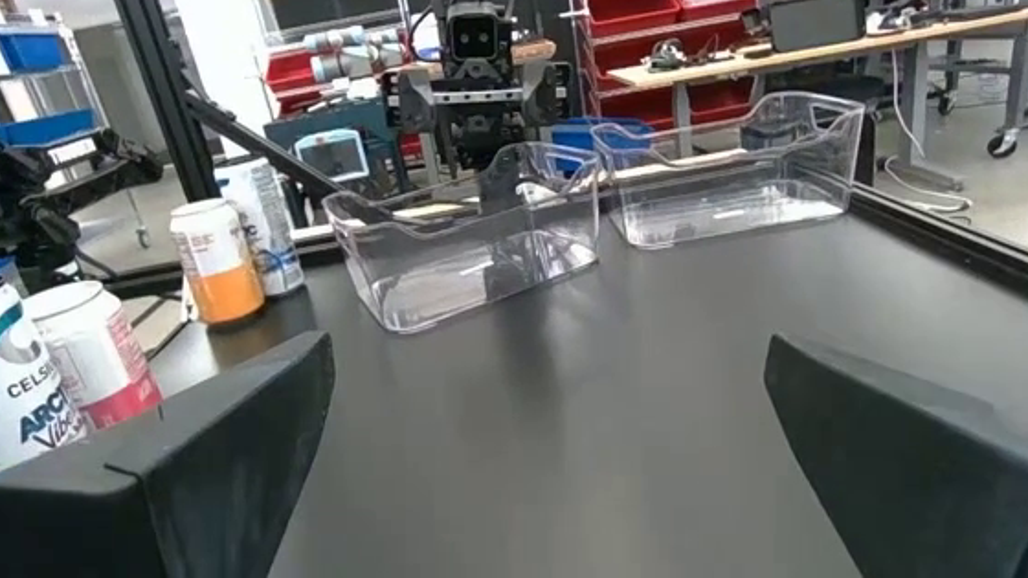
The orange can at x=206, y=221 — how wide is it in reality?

2.5 inches

